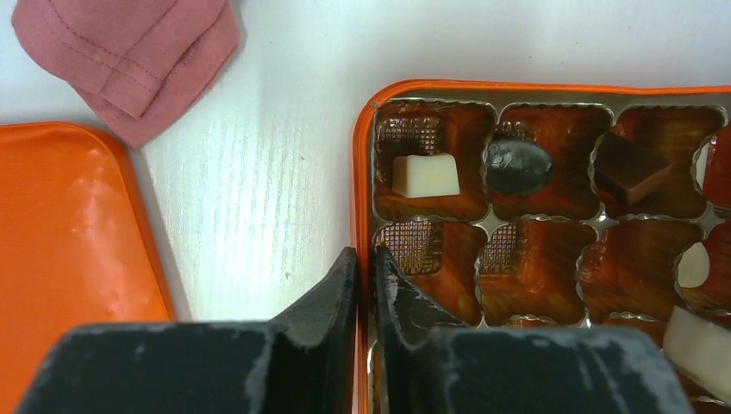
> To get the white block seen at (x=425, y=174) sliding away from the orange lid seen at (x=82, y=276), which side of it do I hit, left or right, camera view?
left
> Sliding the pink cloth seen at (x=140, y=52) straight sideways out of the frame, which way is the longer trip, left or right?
right
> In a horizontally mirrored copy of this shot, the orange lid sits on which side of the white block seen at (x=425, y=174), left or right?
right
